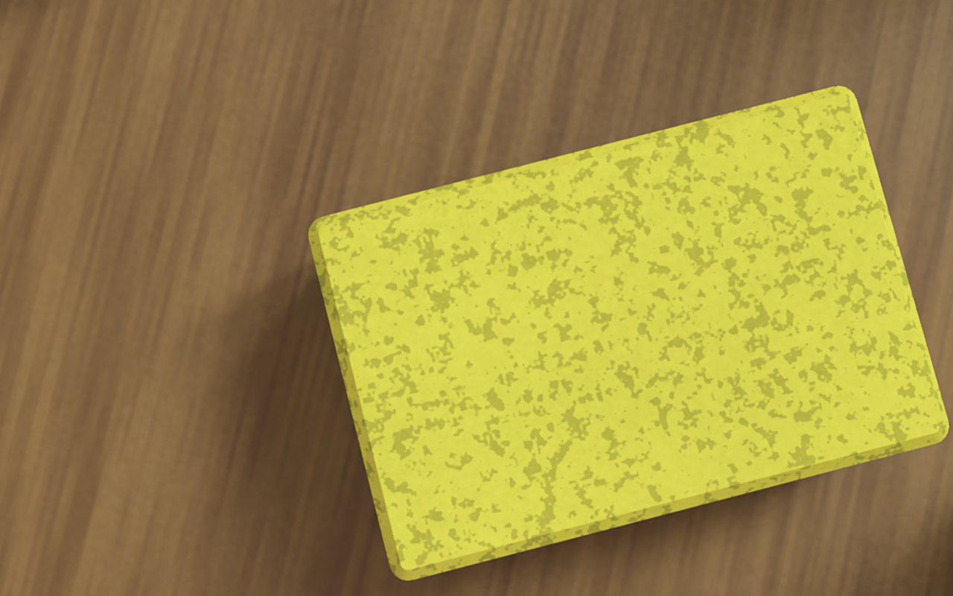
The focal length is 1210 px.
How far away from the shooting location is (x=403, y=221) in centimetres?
20.3

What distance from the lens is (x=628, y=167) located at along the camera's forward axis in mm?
203

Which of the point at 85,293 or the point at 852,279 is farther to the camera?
the point at 85,293

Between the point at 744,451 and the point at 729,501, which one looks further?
the point at 729,501

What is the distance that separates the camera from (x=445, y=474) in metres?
0.199

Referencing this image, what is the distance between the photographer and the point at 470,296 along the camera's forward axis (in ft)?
0.662

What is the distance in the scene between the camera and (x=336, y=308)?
20.2 centimetres

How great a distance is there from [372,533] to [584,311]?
6.8cm

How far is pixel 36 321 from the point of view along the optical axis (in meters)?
0.240

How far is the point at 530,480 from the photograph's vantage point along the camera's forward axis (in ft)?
0.654

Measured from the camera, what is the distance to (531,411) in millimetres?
200

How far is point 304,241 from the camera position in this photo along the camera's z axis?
24.1 centimetres

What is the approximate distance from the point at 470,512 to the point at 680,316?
48 millimetres

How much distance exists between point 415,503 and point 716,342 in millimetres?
57

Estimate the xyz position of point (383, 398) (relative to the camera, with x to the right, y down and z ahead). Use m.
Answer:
(-0.015, 0.017, 0.200)

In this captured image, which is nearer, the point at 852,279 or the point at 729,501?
the point at 852,279

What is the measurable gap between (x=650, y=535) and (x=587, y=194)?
7.4 cm

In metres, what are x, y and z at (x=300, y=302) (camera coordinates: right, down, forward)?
(-0.035, 0.001, 0.240)

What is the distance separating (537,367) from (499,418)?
10 millimetres

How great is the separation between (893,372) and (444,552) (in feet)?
0.262

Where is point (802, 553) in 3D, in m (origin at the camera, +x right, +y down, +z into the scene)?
(0.064, 0.050, 0.237)
